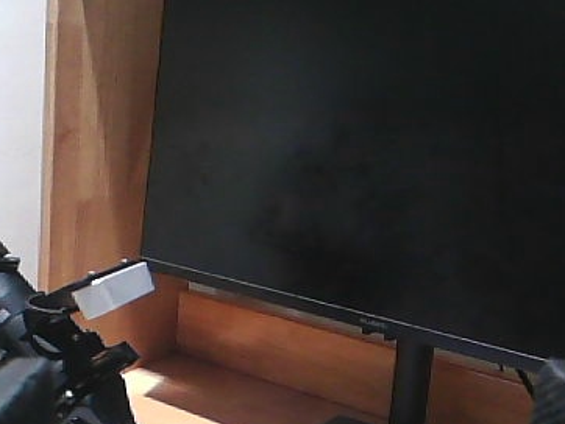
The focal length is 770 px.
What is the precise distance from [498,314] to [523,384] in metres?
0.177

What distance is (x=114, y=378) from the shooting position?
55.2 centimetres

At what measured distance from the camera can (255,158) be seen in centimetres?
71.1

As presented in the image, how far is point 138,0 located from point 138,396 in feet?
1.409

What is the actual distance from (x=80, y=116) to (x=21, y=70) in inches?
2.75

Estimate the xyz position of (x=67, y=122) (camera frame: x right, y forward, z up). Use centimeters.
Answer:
(-21.6, 78.0, 9.0)

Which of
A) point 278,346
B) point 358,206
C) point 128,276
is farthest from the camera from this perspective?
point 278,346

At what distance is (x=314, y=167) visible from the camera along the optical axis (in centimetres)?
68.0

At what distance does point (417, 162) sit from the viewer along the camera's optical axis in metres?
0.627

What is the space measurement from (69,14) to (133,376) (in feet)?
1.365

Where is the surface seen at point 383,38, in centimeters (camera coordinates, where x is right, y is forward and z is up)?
(8.2, 63.5, 14.4)

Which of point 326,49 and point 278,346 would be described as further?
point 278,346

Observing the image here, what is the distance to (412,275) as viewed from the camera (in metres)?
0.635

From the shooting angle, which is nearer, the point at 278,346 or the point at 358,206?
the point at 358,206

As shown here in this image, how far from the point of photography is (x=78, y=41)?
30.28 inches

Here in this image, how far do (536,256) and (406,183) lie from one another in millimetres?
120

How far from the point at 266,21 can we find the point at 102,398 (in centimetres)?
35.8

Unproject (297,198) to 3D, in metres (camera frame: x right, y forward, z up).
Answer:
(0.012, 0.690, 0.012)

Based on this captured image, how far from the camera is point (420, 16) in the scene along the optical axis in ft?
2.025

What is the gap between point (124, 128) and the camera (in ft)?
2.772

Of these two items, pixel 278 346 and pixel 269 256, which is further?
pixel 278 346

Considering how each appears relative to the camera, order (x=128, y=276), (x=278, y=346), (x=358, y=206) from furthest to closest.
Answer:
(x=278, y=346), (x=358, y=206), (x=128, y=276)

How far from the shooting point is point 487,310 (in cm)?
60.0
